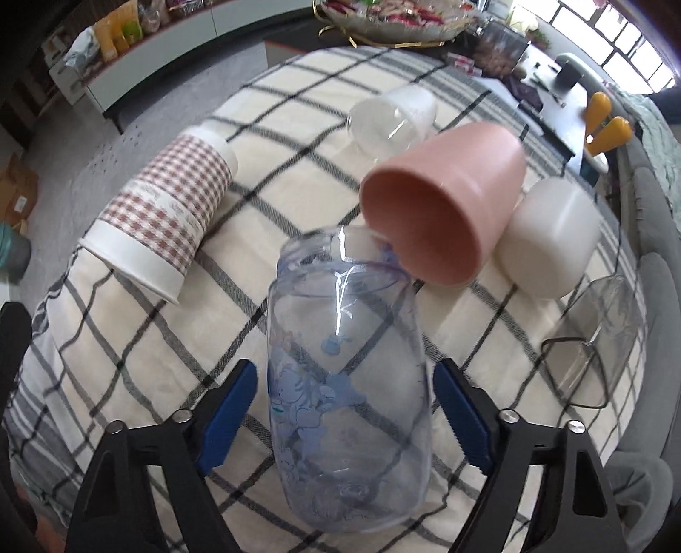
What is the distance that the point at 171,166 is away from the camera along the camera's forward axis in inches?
3.98

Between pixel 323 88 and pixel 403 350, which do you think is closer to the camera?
pixel 403 350

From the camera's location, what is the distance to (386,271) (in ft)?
0.312

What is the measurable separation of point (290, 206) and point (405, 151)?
8.2 cm

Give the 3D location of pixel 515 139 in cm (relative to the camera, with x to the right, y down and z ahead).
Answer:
(11.1, -10.1, 12.3)

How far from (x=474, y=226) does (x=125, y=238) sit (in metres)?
0.148

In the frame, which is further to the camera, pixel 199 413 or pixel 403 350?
pixel 403 350

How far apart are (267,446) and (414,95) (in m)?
0.246

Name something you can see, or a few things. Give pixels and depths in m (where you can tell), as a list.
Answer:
- clear blue-printed plastic cup [345, 379]
- small clear cup [392, 117]
- pink cup [443, 200]
- clear square glass [596, 336]
- white cup [549, 238]: 0.113 m

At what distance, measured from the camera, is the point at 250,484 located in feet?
0.402

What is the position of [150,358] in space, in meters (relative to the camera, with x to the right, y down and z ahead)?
(-0.127, 0.043, 0.132)

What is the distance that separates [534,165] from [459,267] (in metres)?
0.188

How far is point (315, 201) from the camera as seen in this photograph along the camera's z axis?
16.1cm

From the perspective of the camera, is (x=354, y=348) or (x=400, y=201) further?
(x=400, y=201)

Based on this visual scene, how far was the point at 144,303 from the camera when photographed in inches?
5.48

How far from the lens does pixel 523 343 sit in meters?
0.154

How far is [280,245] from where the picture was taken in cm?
15.4

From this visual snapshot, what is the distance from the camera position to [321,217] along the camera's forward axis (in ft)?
0.522
